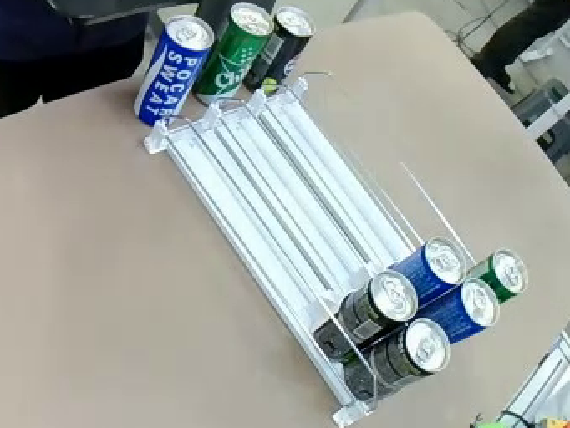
For a two-finger grasp, how wide is the blue can seen at 186,39? No need to be exact.
Answer: 5 cm or so.
Who is nearer to the camera, the blue can seen at 186,39 or the rack?
Answer: The blue can sits closer.
